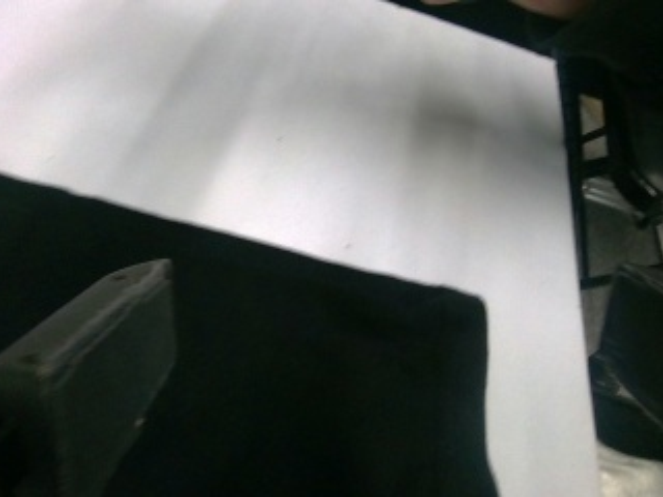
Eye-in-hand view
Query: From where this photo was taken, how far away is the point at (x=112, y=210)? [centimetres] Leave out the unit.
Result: 19.1
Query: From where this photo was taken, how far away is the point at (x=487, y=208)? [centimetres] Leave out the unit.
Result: 23.9
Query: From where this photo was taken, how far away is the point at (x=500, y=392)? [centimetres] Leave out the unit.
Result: 18.8
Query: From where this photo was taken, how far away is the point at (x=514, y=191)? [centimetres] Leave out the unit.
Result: 25.0
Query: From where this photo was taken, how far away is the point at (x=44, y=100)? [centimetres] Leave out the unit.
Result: 21.5
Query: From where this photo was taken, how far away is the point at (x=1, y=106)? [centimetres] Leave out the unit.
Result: 20.8
